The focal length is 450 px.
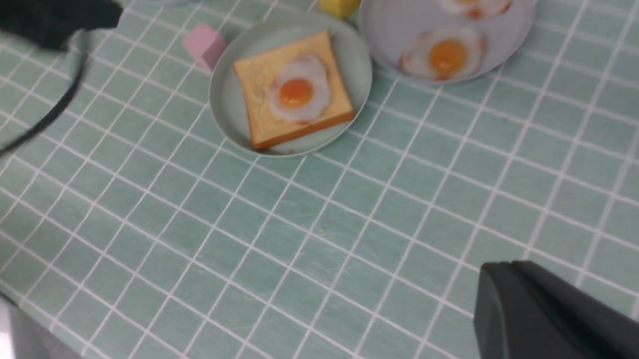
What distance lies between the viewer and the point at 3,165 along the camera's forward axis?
56.4 cm

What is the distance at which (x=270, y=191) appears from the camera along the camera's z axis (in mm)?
485

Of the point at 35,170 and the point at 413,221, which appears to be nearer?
the point at 413,221

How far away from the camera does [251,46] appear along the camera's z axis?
0.55 metres

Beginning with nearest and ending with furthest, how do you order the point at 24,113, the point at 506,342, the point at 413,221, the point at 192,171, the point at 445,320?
the point at 506,342
the point at 445,320
the point at 413,221
the point at 192,171
the point at 24,113

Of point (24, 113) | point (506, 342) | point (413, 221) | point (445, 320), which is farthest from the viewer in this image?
point (24, 113)

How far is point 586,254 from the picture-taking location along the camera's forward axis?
40.7 cm

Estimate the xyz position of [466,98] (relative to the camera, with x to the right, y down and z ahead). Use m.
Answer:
(0.146, -0.095, 0.483)

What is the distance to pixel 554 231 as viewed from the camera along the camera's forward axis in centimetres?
41.9

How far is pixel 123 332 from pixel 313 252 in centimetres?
20.7

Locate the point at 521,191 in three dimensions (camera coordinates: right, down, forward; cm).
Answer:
(18.5, 0.4, 43.7)

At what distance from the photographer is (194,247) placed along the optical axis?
1.562 ft

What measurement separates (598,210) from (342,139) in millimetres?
256

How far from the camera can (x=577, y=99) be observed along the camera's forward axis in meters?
0.46

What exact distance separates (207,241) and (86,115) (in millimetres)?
248

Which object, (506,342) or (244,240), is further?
(244,240)

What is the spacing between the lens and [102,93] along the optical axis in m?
0.58

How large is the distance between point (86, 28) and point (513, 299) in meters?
0.37

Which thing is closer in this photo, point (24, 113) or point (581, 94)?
point (581, 94)

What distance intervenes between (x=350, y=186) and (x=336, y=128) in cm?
6.8

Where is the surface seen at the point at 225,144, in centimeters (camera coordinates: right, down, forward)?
(-11.8, -4.9, 51.6)

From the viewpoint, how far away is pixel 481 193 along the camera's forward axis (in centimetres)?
44.4

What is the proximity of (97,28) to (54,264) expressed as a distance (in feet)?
0.92
